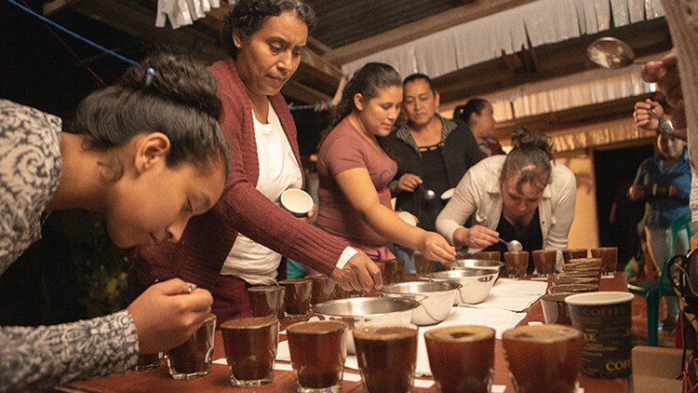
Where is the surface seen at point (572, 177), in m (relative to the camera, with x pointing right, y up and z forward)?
(1.23, 0.10, 3.11)

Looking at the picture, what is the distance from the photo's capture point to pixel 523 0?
3799mm

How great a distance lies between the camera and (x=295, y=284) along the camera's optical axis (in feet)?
5.32

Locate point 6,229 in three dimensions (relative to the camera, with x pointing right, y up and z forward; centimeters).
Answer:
(-54, -5, 89)

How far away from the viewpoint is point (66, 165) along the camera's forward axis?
1.06m

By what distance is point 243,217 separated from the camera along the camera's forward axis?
62.7 inches

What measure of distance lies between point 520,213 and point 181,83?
2.27 metres

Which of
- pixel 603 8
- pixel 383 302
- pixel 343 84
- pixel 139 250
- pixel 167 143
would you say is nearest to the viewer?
pixel 167 143

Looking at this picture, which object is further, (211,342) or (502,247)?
(502,247)

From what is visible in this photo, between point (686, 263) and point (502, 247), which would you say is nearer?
point (686, 263)

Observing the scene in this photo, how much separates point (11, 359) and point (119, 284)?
3462 millimetres

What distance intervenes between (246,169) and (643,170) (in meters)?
4.17

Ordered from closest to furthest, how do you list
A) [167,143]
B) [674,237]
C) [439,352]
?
1. [439,352]
2. [167,143]
3. [674,237]

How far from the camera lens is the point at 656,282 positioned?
3.04 metres

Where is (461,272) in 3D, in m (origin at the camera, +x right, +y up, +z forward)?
(0.38, -0.26, 1.91)

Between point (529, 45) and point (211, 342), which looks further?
point (529, 45)

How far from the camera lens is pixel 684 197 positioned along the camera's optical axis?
448 centimetres

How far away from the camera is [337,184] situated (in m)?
2.45

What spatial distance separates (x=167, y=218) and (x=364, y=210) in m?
1.20

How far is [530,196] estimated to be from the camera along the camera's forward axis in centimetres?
288

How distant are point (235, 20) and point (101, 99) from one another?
92cm

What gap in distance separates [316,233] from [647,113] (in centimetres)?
225

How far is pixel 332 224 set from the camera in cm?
250
